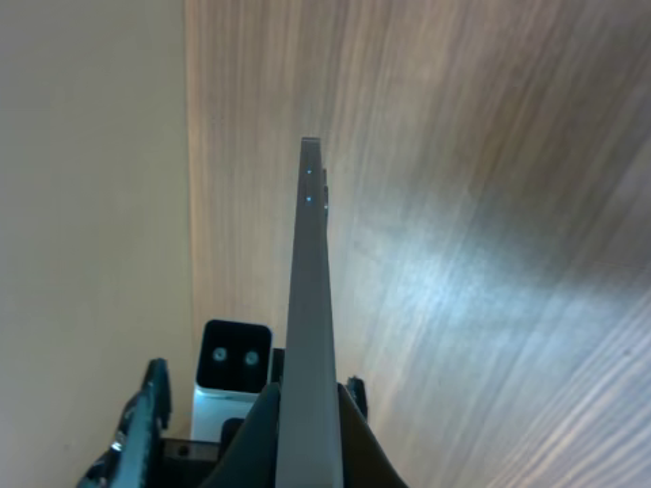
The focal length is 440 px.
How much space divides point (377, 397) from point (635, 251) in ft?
1.06

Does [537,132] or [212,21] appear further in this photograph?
[212,21]

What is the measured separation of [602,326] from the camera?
12.83 inches

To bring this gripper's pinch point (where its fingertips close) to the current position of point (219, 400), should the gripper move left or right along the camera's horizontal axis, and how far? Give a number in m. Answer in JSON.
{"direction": "left", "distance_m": 0.055}

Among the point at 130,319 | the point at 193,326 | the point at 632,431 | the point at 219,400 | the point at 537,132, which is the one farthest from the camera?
the point at 193,326

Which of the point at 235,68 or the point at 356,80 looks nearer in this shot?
the point at 356,80

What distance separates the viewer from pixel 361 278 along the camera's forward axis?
0.47 meters

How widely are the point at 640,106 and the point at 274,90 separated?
0.31 meters

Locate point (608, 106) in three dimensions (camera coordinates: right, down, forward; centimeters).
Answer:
(17.4, -8.5, 27.6)

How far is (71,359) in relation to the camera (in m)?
0.61

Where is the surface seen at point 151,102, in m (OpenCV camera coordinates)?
(-0.212, -0.172, 0.523)

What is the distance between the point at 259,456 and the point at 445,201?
335 mm

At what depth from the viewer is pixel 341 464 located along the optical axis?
6.5 centimetres

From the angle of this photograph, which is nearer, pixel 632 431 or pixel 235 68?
pixel 632 431

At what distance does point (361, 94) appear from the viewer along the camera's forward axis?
38.7cm

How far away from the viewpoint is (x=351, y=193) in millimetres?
435

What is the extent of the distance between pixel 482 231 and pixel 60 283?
49.9 centimetres

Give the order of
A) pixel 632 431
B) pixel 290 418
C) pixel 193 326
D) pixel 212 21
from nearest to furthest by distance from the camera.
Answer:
pixel 290 418 → pixel 632 431 → pixel 212 21 → pixel 193 326

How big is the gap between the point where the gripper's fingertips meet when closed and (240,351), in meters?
0.17

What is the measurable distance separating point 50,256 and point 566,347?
21.48 inches

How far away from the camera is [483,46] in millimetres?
309

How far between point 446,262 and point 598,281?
0.12m

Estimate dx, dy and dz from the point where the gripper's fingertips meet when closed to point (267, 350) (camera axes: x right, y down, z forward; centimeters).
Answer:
(-3.0, 2.9, 16.7)

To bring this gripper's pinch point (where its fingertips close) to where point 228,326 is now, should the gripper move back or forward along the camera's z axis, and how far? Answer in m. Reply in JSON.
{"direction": "forward", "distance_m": 0.169}

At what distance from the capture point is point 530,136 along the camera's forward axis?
311mm

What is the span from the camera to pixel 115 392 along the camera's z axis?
0.71 metres

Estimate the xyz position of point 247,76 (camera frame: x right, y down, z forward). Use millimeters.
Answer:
(-85, -181, 472)
